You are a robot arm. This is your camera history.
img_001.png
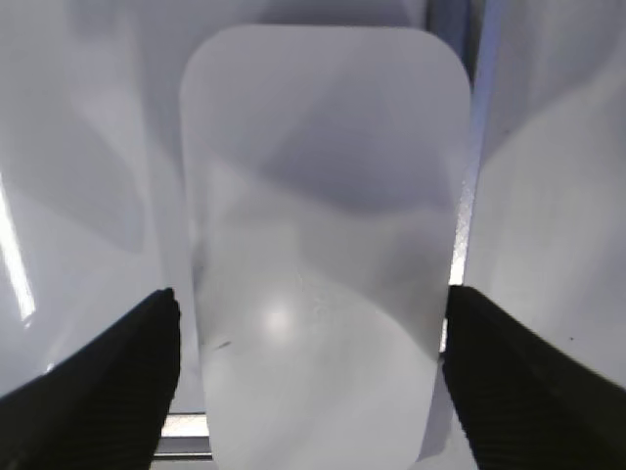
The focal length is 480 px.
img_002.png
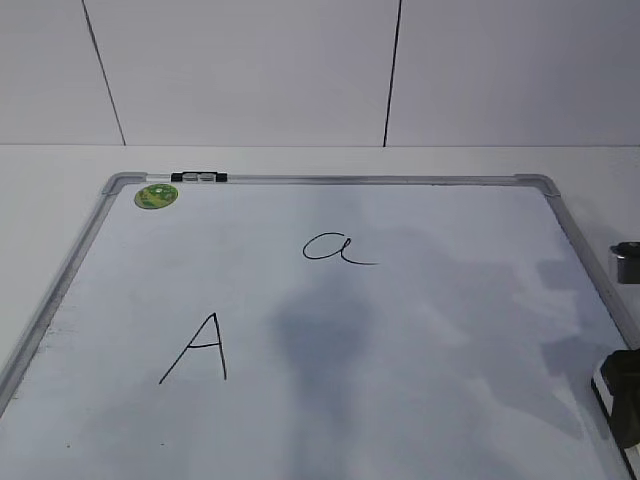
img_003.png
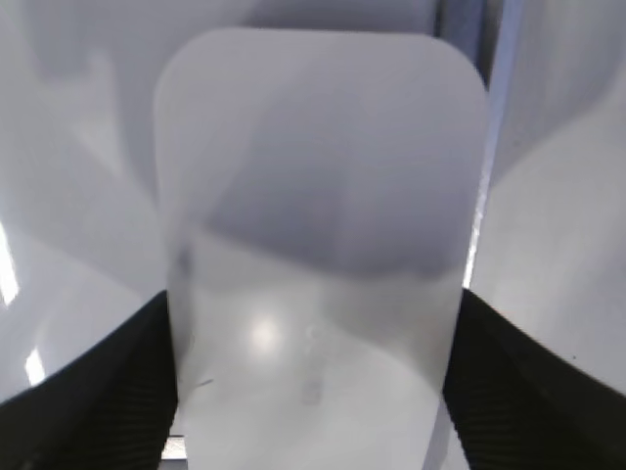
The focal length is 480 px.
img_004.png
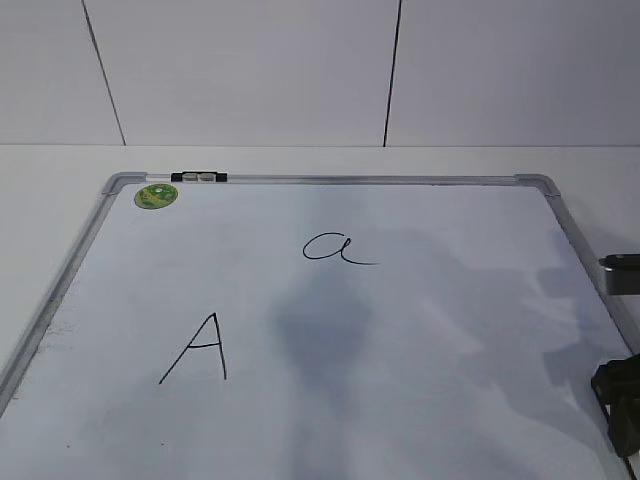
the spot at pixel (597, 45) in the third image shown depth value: 4.7 inches
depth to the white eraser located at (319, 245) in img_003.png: 3.7 inches
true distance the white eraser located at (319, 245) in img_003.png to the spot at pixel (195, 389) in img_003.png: 1.7 inches
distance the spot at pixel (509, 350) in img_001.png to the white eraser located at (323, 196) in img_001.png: 1.9 inches
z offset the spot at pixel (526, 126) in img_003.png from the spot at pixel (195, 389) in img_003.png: 0.9 inches
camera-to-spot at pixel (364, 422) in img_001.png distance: 5.3 inches
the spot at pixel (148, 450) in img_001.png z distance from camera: 3.9 inches
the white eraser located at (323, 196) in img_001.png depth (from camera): 4.2 inches
